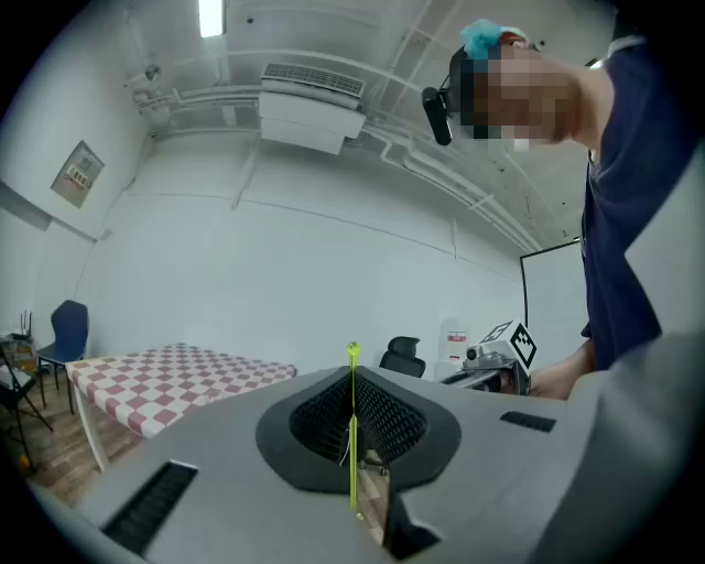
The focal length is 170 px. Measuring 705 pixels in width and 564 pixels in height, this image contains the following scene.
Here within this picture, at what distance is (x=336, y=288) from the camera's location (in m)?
1.44

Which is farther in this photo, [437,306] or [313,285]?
[437,306]

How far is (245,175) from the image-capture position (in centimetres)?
133.9

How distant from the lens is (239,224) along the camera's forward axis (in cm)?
129.9

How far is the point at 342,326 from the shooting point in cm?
139.5

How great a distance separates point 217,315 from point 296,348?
71.1 cm

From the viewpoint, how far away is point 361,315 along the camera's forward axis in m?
1.46

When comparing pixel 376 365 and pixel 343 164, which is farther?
pixel 343 164

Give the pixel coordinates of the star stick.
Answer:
[354, 441]

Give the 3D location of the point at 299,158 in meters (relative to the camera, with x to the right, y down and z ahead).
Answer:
(-0.611, -1.441, 1.609)

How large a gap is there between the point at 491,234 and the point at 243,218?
144.45 inches

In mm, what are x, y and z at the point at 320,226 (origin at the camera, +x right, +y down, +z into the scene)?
(-302, -531, 1507)

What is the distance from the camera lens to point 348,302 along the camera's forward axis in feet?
4.76

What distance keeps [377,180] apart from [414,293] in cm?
143.0

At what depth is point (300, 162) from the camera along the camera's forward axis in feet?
5.25

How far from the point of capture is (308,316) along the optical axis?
1.33 meters

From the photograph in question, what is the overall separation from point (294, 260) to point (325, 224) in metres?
0.46
